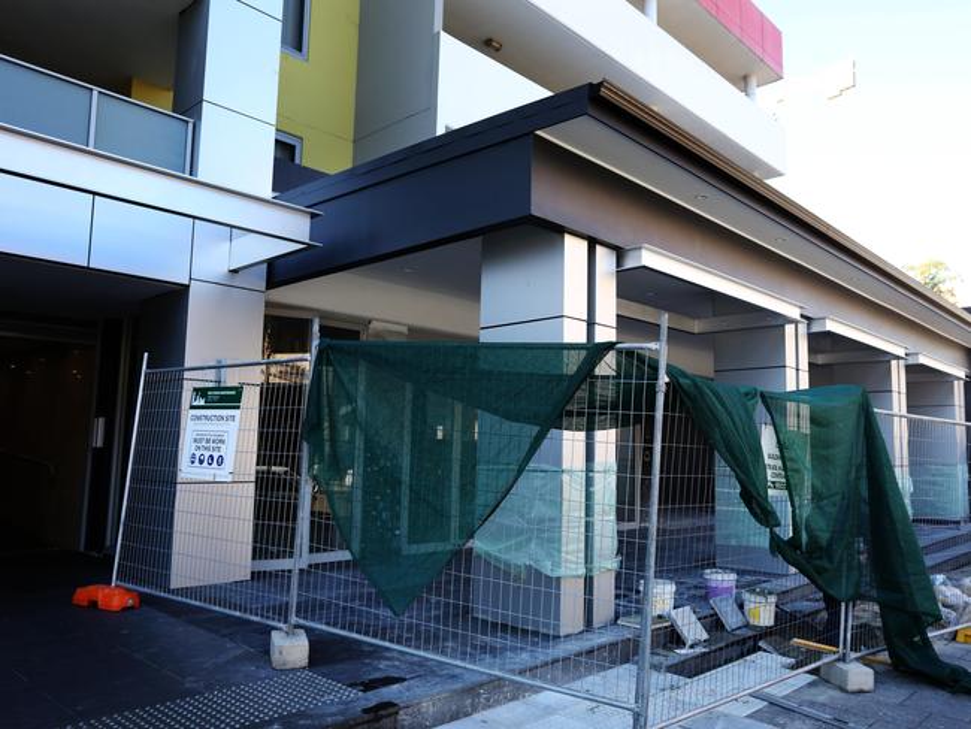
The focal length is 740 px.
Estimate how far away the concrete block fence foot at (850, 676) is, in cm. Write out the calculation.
Opposite edges: (819, 676), (874, 677)
True span ≈ 40.0 cm
Span in the image = √((874 − 819)² + (677 − 676)²) = 55 px
Distance = focal length × true span / span in the image = 740 × 40.0 / 55 = 538.2 cm
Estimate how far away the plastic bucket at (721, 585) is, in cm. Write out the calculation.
Opposite edges: (703, 582), (737, 582)
True span ≈ 30.9 cm
Span in the image = 737 − 703 = 34 px
Distance = focal length × true span / span in the image = 740 × 30.9 / 34 = 672.5 cm
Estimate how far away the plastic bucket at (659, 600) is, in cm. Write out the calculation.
Opposite edges: (657, 578), (657, 617)
True span ≈ 31.3 cm
Span in the image = 617 − 578 = 39 px
Distance = focal length × true span / span in the image = 740 × 31.3 / 39 = 593.9 cm
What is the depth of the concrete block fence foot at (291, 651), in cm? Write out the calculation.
Opposite edges: (289, 629), (289, 670)
True span ≈ 27.5 cm
Span in the image = 670 − 629 = 41 px
Distance = focal length × true span / span in the image = 740 × 27.5 / 41 = 496.3 cm
